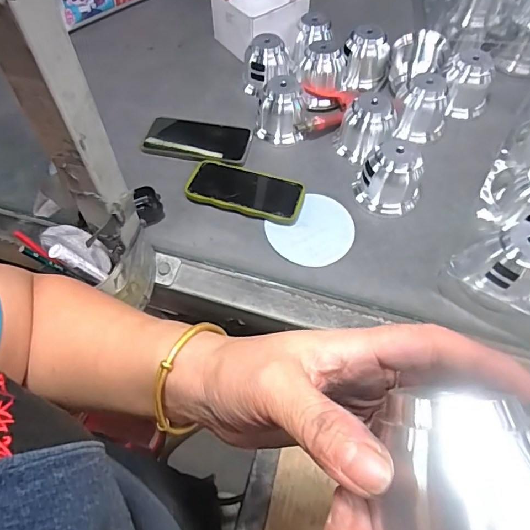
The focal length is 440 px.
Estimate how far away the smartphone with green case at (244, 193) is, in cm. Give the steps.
Opposite edges: (189, 177), (301, 207)
True span parallel to the image plane ~ 16.5 cm
Span in the image = sqrt((301 - 189)**2 + (207 - 177)**2) = 116 px
Depth = focal length * true span / span in the image = 440 * 16.5 / 116 = 62.6 cm
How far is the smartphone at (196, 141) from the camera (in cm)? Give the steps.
Opposite edges: (147, 133), (247, 147)
True span parallel to the image plane ~ 16.0 cm
Span in the image = sqrt((247 - 147)**2 + (147 - 133)**2) = 101 px
Depth = focal length * true span / span in the image = 440 * 16.0 / 101 = 69.7 cm
